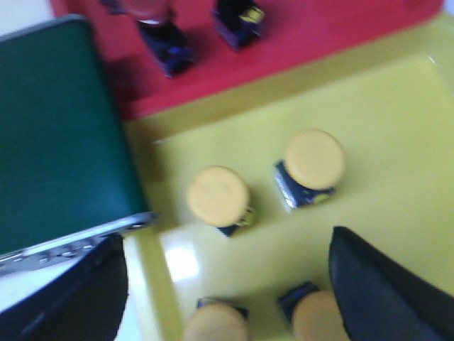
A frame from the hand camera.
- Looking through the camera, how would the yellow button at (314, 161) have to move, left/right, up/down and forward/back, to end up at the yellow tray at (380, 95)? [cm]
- right by 8.2 cm, up by 5.9 cm, forward by 9.2 cm
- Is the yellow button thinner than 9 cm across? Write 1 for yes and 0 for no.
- 1
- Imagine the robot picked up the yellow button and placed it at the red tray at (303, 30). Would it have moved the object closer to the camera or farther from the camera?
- farther
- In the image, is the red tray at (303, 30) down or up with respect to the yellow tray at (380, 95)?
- up
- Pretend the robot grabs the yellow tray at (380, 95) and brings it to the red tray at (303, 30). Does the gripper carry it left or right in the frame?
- left
